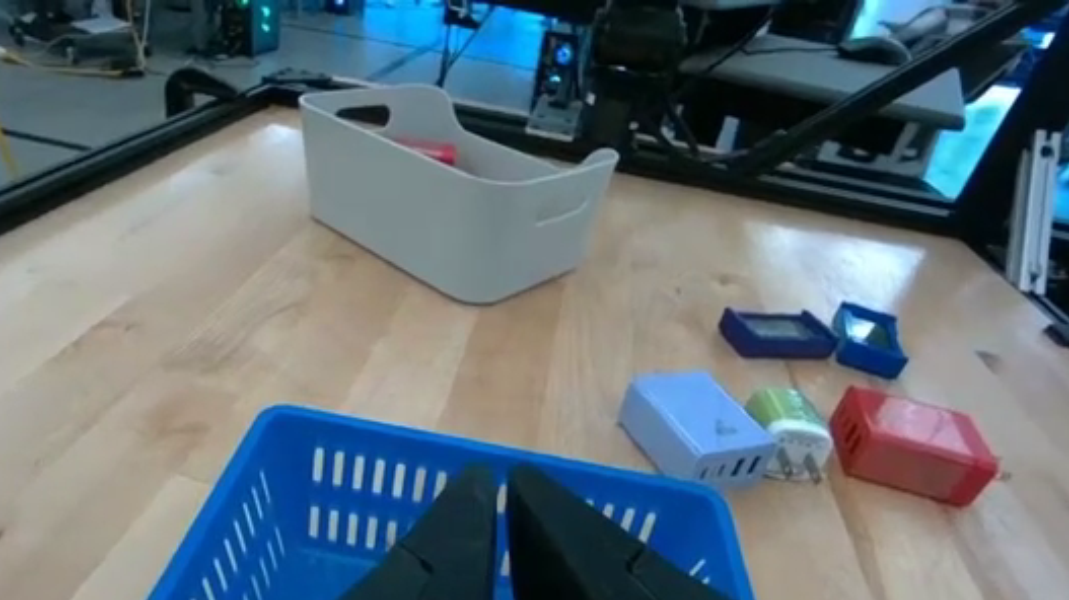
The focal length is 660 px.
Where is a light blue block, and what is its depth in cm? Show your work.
Position in the image: (690, 426)
Opposite edges: (639, 377), (745, 483)
Span in the image = √((745 - 639)² + (483 - 377)²) = 150 px
Actual span ≈ 6.9 cm
Depth = focal length × actual span / span in the image = 660 × 6.9 / 150 = 30.4 cm
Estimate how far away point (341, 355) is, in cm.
35.8
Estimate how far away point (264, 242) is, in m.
0.46
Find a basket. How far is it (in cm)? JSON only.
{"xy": [479, 223], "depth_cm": 37.2}
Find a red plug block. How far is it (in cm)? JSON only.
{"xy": [911, 446], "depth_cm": 31.0}
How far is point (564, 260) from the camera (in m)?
0.46
